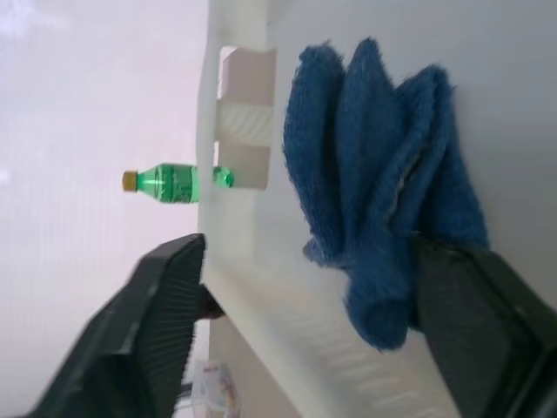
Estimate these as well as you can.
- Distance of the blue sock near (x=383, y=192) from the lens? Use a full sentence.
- The range from the camera to the blue sock near (x=383, y=192) is 9.6 centimeters.
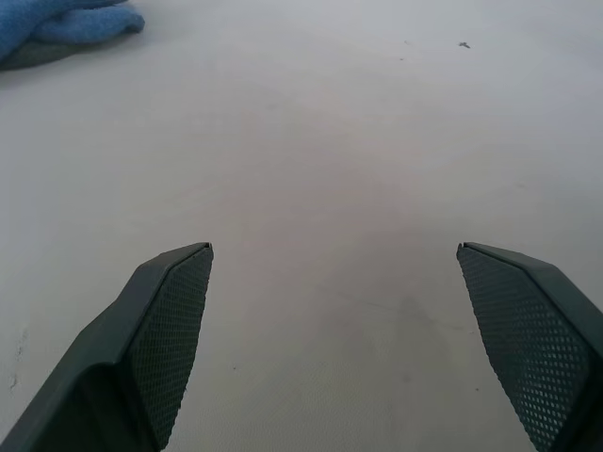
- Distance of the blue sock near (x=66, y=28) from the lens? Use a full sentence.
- The range from the camera to the blue sock near (x=66, y=28) is 21.4 centimeters.
